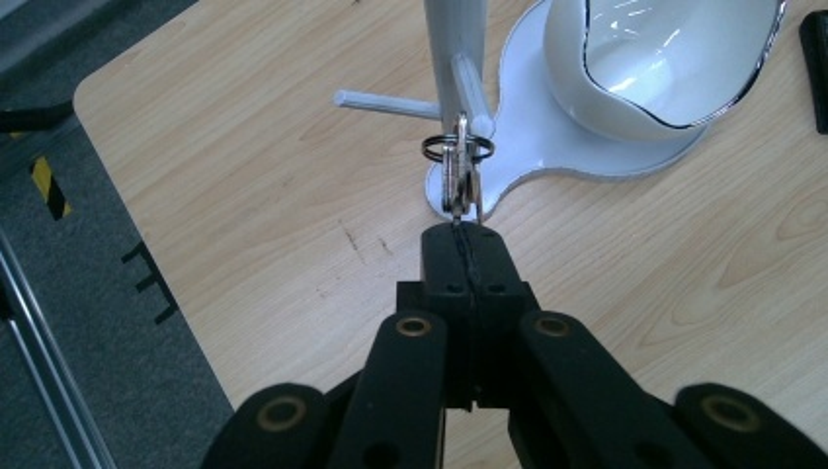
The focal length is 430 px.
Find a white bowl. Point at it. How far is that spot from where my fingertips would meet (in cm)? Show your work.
Where the fingertips would meet: at (450, 262), depth: about 11.4 cm
White bowl: at (653, 61), depth: about 32.6 cm
Ahead = object depth - fingertip depth = 32.6 - 11.4 = 21.2 cm
Right of the fingertips: about 17.6 cm
Down from the fingertips: about -14.2 cm
Total distance = sqrt(ahead^2 + right^2 + down^2) = sqrt(21.2^2 + 17.6^2 + (-14.2)^2) = 31.0 cm
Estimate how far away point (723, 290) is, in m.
0.30
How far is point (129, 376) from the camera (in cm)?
97.9
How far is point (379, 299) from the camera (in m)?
0.33
